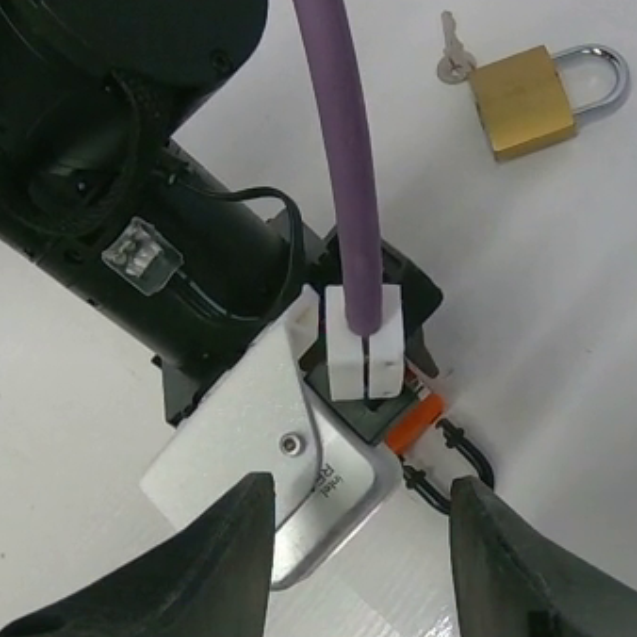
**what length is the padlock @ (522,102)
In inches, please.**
3.0 inches

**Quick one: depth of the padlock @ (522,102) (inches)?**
13.6 inches

